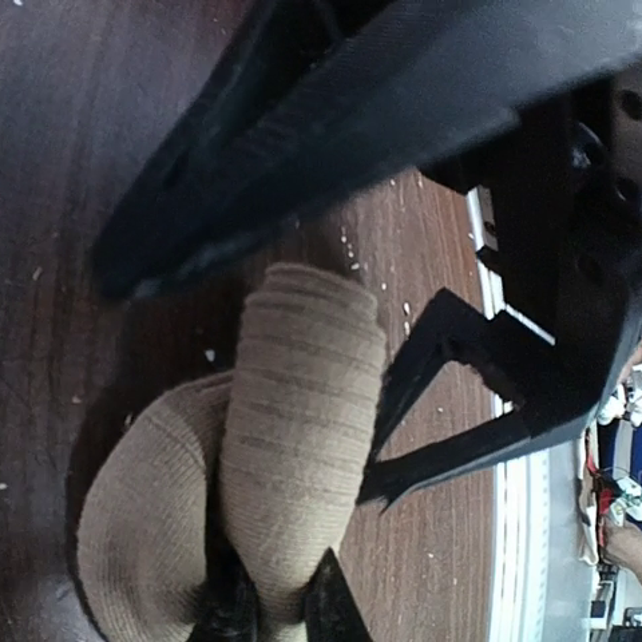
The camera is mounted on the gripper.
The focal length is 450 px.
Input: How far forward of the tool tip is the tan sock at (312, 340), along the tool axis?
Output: 13 mm.
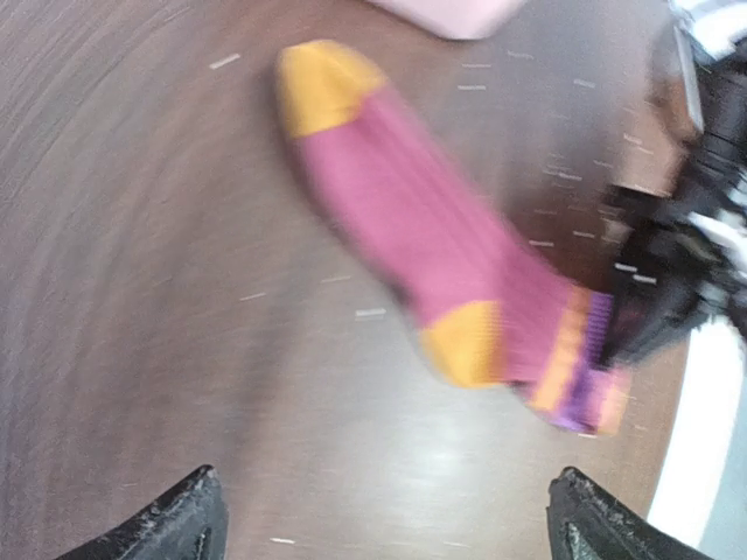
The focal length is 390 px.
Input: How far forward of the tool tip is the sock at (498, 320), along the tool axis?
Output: 120 mm.
